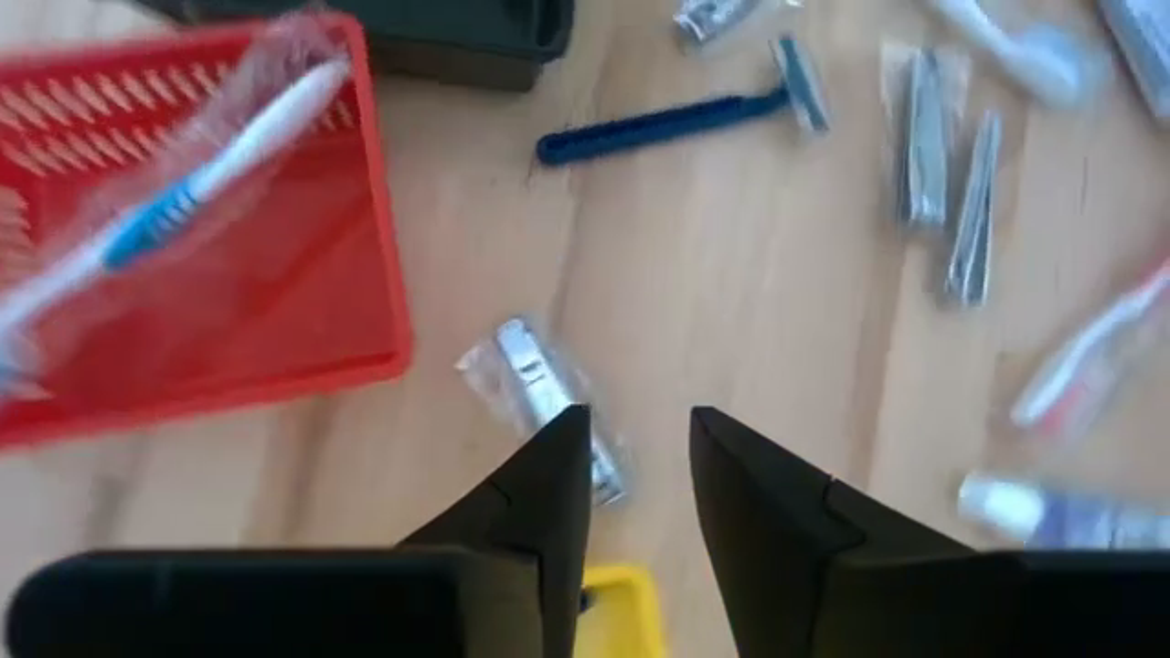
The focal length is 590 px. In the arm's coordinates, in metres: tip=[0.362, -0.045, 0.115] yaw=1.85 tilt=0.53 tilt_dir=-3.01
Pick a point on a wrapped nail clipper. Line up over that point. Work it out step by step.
Wrapped nail clipper: at (545, 397)
Where the gripper would land: (590, 438)
Offset right in the picture ≈ -0.016 m
Offset up in the picture ≈ 0.015 m
Picture right, in the arm's axes = (cos(yaw), sin(yaw)) = (cos(1.85), sin(1.85)) = (-0.276, 0.961)
Picture up, in the arm's axes = (-sin(yaw), cos(yaw)) = (-0.961, -0.276)
Move = offset right · picture right + offset up · picture up = -0.016 · (-0.276, 0.961) + 0.015 · (-0.961, -0.276) = (-0.010, -0.020) m
Target = tip + move = (0.362, -0.045) + (-0.010, -0.020) = (0.352, -0.065) m
Distance to move = √((-0.010)² + (-0.020)²) = 0.022 m
Lined up already (within 0.02 m)? 0.022 ≥ 0.02, so no
